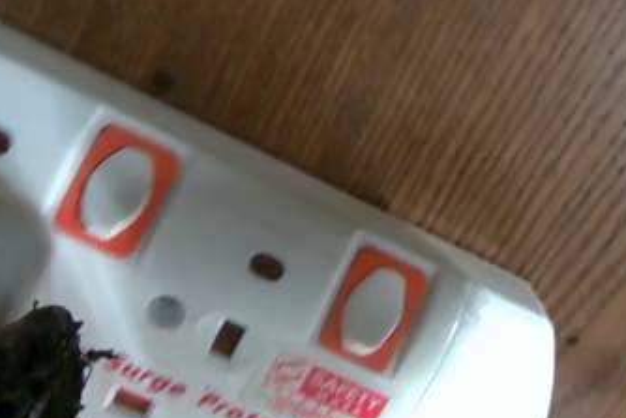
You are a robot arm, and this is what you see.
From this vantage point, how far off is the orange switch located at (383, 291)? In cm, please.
12.1 cm

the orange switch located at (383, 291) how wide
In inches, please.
0.6 in

